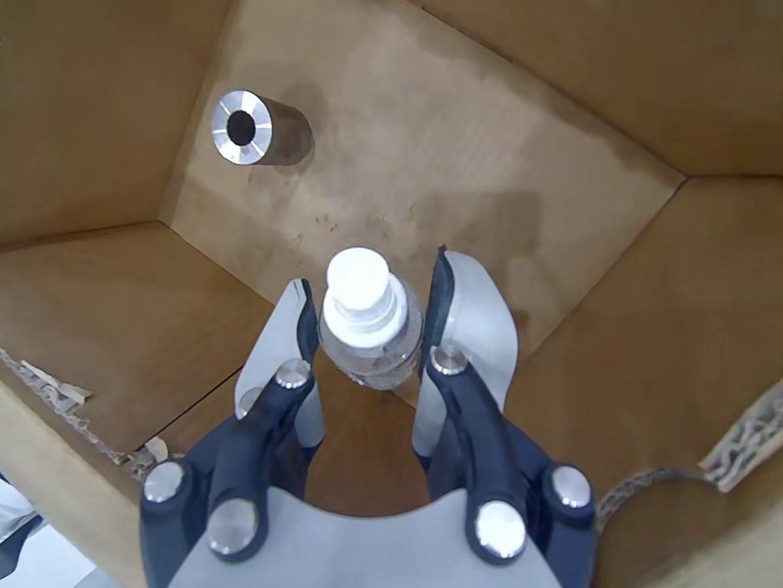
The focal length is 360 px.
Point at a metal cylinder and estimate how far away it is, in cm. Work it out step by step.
Pixel: (253, 130)
Endpoints: (212, 116), (308, 152)
Size in pixels = √((308 − 212)² + (152 − 116)²) = 103 px
Actual size ≈ 5.8 cm
Distance from the camera = focal length × actual size / size in pixels = 360 × 5.8 / 103 = 20.3 cm
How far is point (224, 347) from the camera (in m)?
0.213
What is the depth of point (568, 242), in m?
0.205
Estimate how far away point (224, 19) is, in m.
0.224
